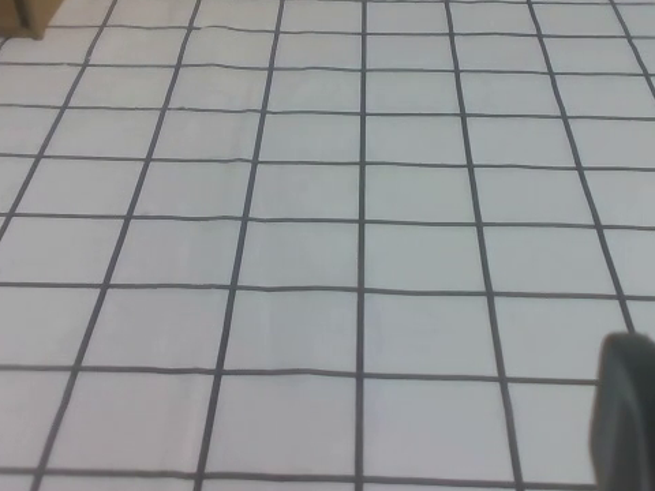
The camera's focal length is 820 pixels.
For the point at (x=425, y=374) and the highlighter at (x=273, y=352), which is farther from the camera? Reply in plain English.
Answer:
I can't answer that: there isn't a highlighter in the photo.
